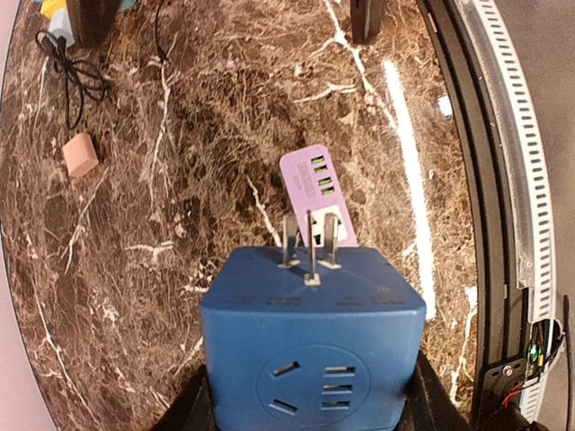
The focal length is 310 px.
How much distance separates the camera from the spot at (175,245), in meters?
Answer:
Approximately 0.341 meters
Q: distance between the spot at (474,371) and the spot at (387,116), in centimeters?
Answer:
Approximately 33.0 centimeters
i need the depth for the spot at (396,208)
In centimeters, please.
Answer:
Approximately 31.1 centimeters
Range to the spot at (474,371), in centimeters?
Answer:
Approximately 30.1 centimeters
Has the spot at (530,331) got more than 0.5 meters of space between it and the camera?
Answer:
Nope
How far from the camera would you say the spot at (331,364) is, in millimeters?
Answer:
Approximately 72 millimeters
